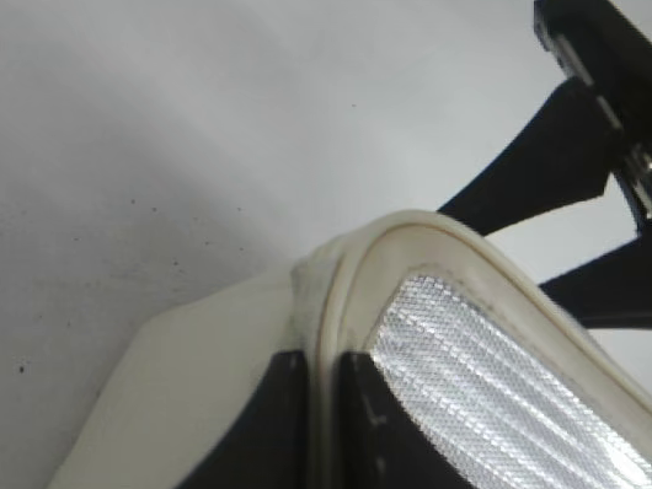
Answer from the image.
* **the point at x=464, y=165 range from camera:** 346 millimeters.
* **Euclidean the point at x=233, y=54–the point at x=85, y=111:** 76 millimeters.
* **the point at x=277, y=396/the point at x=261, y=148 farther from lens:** The point at x=261, y=148.
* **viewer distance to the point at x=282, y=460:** 81 millimeters.
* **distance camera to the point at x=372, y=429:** 89 millimeters.
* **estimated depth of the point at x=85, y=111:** 241 millimeters.
